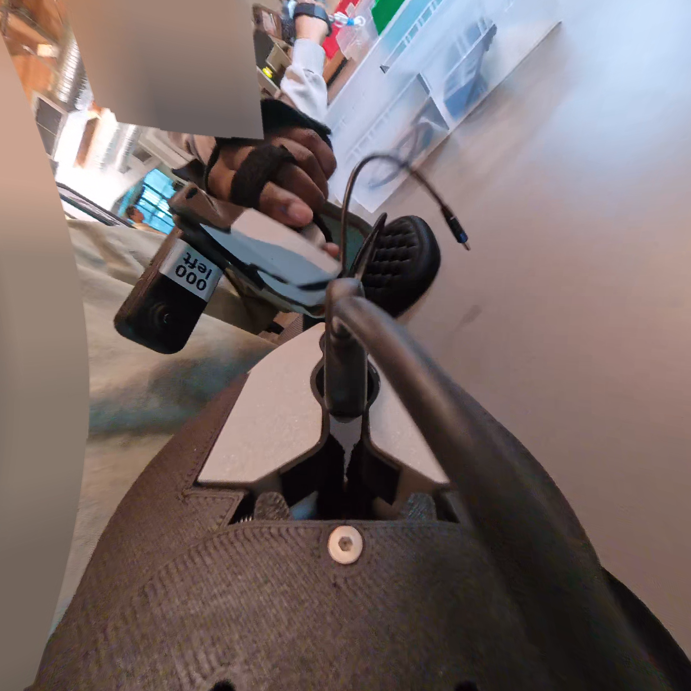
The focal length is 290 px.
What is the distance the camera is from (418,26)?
423 mm

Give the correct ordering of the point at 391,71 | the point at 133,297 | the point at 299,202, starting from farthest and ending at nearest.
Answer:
1. the point at 391,71
2. the point at 133,297
3. the point at 299,202

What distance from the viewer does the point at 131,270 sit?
32.1cm

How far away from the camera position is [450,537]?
0.051 meters

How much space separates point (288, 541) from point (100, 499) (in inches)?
8.74

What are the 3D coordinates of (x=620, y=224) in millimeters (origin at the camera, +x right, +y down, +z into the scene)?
(158, -70, 167)

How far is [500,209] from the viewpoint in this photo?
23.9cm

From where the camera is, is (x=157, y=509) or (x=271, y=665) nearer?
(x=271, y=665)

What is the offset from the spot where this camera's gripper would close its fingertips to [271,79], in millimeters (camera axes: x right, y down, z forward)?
(-502, -1788, 1815)

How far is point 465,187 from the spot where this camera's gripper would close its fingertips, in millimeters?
238

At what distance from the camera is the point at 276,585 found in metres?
0.045

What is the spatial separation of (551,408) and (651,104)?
21.0cm

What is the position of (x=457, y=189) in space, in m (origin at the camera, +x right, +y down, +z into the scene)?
(0.114, -0.159, 0.295)

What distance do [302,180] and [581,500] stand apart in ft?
0.675

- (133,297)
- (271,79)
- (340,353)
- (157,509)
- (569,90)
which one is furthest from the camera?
(271,79)

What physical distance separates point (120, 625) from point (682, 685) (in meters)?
0.148

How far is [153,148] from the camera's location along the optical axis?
15.379 feet

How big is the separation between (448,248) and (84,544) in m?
0.341

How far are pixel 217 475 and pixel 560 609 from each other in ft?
0.215

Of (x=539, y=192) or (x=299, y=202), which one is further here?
(x=539, y=192)

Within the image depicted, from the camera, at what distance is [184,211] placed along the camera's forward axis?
155 millimetres

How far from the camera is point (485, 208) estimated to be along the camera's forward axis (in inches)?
9.96

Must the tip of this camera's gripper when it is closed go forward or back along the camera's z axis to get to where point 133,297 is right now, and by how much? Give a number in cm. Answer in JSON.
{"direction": "forward", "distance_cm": 4.9}

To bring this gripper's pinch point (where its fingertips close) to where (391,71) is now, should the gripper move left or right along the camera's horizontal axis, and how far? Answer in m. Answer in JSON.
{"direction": "right", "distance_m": 0.048}

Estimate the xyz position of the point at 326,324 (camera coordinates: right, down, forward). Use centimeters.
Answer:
(-0.5, -0.6, 8.0)

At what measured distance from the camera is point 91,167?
4.362 metres

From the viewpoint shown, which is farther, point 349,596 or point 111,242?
point 111,242
